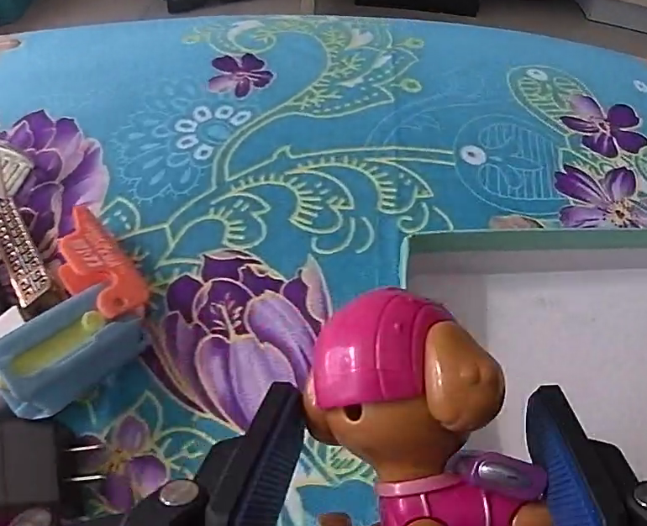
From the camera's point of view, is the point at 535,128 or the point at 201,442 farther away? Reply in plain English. That's the point at 535,128.
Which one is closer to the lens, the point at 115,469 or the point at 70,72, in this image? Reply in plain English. Going with the point at 115,469.
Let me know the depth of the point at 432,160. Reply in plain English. Looks like 0.286 m.
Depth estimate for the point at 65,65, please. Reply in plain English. 0.346 m, roughly.
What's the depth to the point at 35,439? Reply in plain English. The camera is 0.174 m from the point at 35,439.
